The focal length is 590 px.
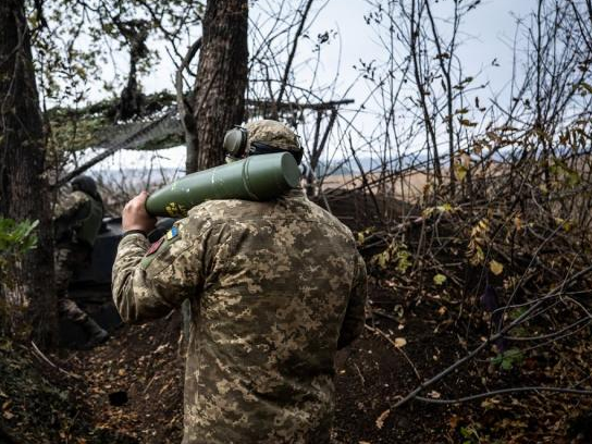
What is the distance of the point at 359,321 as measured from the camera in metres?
2.59

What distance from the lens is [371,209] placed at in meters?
6.27

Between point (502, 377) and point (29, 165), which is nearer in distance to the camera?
point (502, 377)

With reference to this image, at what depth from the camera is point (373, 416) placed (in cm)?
416

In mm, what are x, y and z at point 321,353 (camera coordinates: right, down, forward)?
(96, 500, 2250)

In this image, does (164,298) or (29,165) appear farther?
(29,165)

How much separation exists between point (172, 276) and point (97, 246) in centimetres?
641

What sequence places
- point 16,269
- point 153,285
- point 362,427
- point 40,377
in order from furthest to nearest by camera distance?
point 16,269
point 40,377
point 362,427
point 153,285

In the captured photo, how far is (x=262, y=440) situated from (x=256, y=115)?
174 inches

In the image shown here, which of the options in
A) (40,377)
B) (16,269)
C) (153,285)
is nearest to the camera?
(153,285)

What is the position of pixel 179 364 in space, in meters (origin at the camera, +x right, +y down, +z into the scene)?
(-1.02, 1.24, 5.08)

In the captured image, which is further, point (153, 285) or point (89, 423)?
point (89, 423)

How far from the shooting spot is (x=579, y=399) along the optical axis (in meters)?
4.29

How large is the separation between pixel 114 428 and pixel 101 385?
0.93m

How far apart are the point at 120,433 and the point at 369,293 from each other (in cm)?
237

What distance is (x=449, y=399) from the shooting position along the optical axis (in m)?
4.17

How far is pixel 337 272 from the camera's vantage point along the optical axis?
2.25 metres

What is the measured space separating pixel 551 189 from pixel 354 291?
3317 mm

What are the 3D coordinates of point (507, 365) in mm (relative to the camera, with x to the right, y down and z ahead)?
(1346, 914, 3841)

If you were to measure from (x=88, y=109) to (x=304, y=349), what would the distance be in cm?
831

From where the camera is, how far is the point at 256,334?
2127 millimetres

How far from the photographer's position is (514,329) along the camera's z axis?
15.0 feet

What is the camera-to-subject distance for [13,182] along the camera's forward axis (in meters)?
6.12
